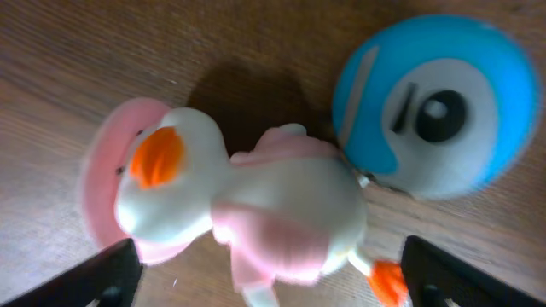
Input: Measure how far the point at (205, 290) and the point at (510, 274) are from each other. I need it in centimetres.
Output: Looks like 16.5 cm.
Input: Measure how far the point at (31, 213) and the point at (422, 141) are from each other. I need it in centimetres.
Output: Looks like 20.1 cm.
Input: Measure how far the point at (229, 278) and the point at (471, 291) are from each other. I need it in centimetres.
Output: Looks like 12.2 cm.
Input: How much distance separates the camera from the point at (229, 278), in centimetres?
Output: 15.5 cm from the camera.
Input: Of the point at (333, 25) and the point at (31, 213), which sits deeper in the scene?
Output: The point at (31, 213).
